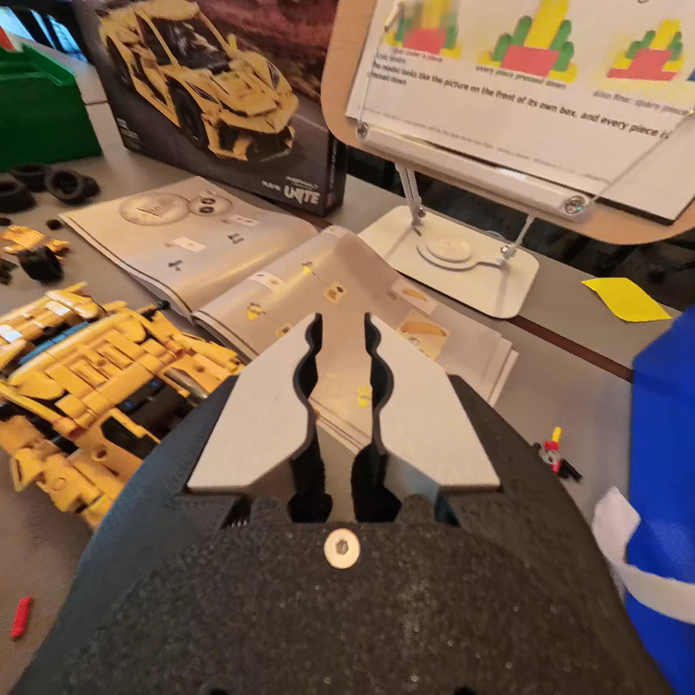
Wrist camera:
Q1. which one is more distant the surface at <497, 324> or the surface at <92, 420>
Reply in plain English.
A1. Measured from the camera, the farther of the surface at <497, 324> and the surface at <92, 420> is the surface at <497, 324>.

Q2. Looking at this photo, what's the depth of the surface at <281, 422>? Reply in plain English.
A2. From where the picture was taken, the surface at <281, 422> is about 0.078 m away.

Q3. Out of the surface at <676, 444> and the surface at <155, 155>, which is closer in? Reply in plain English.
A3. Between the surface at <155, 155> and the surface at <676, 444>, the nearer to the camera turns out to be the surface at <676, 444>.

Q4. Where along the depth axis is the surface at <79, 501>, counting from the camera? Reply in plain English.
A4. From where the picture was taken, the surface at <79, 501> is about 0.149 m away.

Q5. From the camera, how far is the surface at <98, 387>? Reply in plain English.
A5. The range from the camera to the surface at <98, 387> is 0.162 m.

